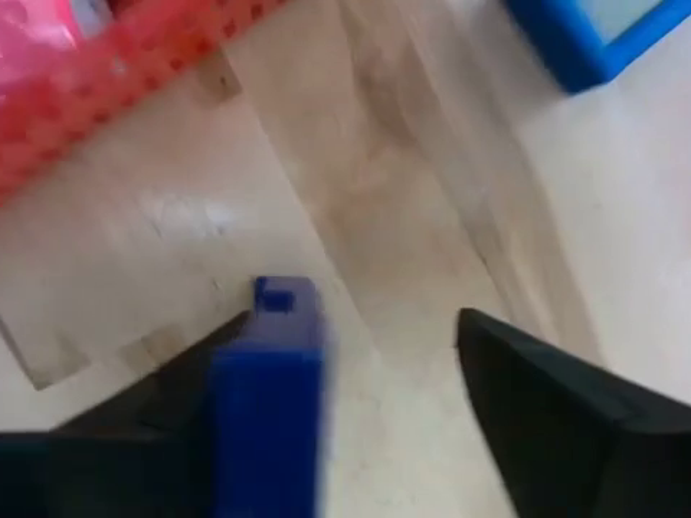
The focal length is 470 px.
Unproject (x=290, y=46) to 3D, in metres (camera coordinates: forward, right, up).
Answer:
(0.117, -0.014, 0.054)

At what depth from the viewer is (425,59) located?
0.396 feet

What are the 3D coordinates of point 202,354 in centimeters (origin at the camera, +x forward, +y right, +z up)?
(8.0, -2.5, -1.7)

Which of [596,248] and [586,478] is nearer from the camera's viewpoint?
[586,478]

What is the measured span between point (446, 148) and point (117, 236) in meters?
0.089

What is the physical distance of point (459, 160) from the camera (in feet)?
0.411

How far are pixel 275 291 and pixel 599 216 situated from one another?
0.297ft

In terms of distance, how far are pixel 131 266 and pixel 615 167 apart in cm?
13.3

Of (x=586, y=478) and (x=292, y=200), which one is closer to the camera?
(x=586, y=478)

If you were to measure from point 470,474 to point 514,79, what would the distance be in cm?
11.2

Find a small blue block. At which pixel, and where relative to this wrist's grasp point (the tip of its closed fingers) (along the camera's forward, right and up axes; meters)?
[275,380], offset (-0.047, -0.014, 0.001)

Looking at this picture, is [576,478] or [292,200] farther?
[292,200]

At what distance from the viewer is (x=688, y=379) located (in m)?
0.142

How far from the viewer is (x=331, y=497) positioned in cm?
13.7

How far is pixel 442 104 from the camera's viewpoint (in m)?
0.123

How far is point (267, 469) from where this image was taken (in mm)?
65

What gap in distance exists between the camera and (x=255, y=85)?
0.386ft

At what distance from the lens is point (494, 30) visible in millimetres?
121
